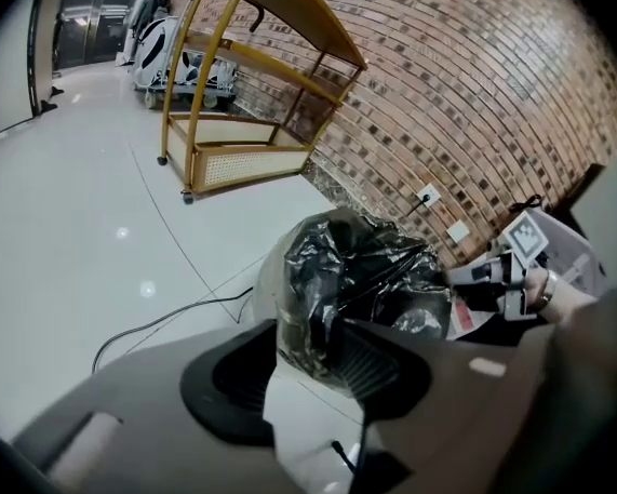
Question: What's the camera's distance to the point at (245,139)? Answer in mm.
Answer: 739 mm

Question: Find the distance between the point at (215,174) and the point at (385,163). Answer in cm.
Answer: 75.1 cm

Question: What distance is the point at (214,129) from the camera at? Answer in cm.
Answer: 54.8 cm

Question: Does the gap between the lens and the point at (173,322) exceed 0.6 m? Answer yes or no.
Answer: no

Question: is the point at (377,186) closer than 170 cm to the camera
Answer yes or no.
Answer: yes

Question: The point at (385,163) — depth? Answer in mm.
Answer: 718 mm

